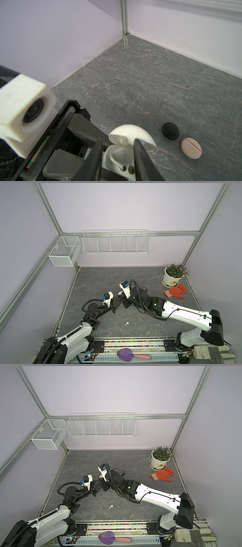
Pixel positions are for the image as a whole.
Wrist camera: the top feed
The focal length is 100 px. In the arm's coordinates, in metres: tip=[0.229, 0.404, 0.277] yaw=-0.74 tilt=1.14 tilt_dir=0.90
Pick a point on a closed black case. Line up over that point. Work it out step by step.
Closed black case: at (170, 131)
Spot straight below the gripper: (117, 147)
Offset right in the image ≈ 0.136 m
Offset up in the image ≈ 0.077 m
Image right, in the arm's axes = (cos(yaw), sin(yaw)) = (cos(-0.74), sin(-0.74)) = (0.738, -0.674)
Image up, in the arm's axes = (-sin(yaw), cos(yaw)) = (0.674, 0.738)
Move = offset right × image right + offset up × image up = 0.136 × (0.738, -0.674) + 0.077 × (0.674, 0.738) = (0.152, -0.035) m
New position = tip + move = (0.229, 0.404) + (0.152, -0.035) = (0.381, 0.369) m
Distance to move = √(0.152² + (-0.035)²) = 0.156 m
Lined up before moving (within 0.02 m)? 0.156 ≥ 0.02, so no
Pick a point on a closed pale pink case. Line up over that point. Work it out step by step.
Closed pale pink case: at (191, 147)
Spot straight below the gripper: (117, 147)
Offset right in the image ≈ 0.176 m
Offset up in the image ≈ 0.030 m
Image right, in the arm's axes = (cos(yaw), sin(yaw)) = (cos(-0.74), sin(-0.74)) = (0.738, -0.674)
Image up, in the arm's axes = (-sin(yaw), cos(yaw)) = (0.674, 0.738)
Move = offset right × image right + offset up × image up = 0.176 × (0.738, -0.674) + 0.030 × (0.674, 0.738) = (0.150, -0.096) m
New position = tip + move = (0.229, 0.404) + (0.150, -0.096) = (0.379, 0.308) m
Distance to move = √(0.150² + (-0.096)²) = 0.178 m
Lined up before moving (within 0.02 m)? 0.178 ≥ 0.02, so no
